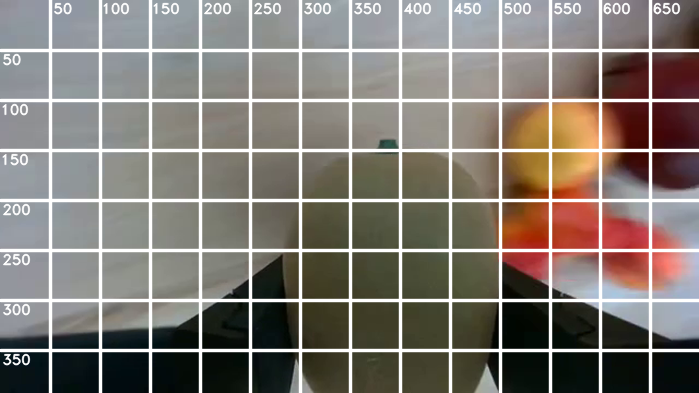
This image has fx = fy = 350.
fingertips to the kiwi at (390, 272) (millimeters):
43
